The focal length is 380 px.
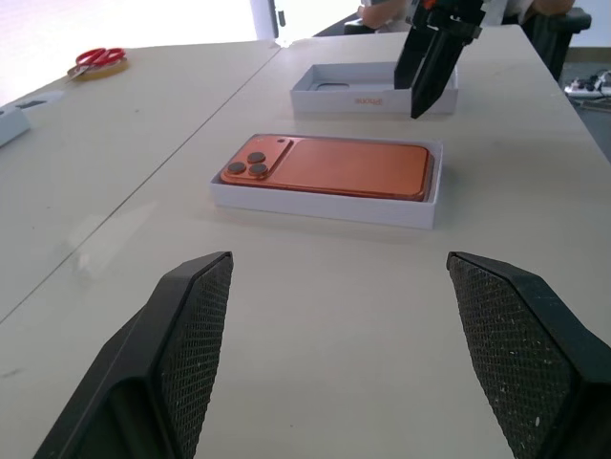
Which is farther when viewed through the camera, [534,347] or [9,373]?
[9,373]

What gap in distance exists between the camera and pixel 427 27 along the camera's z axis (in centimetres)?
32.7

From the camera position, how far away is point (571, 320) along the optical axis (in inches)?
2.56

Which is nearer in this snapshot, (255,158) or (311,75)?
(255,158)

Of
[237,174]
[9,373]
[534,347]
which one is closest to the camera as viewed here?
[534,347]

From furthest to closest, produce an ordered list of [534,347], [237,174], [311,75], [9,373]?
[311,75]
[237,174]
[9,373]
[534,347]

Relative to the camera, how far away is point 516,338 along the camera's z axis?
72 millimetres

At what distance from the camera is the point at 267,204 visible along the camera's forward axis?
296mm

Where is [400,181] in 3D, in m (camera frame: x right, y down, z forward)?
(0.067, -0.036, 0.265)

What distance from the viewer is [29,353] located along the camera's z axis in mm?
227

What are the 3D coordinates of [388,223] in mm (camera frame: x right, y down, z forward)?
(59, -6, 272)

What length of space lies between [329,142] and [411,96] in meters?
0.096

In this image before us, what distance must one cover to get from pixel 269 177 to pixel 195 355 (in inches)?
8.93

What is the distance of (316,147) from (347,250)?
10.2 centimetres

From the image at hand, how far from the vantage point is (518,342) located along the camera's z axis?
0.233 ft

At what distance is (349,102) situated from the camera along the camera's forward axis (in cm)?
41.6

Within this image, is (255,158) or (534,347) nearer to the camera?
(534,347)

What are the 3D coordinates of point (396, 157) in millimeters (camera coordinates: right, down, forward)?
(70, -57, 289)

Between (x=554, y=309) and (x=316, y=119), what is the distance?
38.6 cm

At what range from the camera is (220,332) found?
0.304 feet

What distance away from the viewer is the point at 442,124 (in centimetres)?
37.3

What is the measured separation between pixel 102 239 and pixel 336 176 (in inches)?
7.73

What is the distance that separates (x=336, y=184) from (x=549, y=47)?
1.031 metres
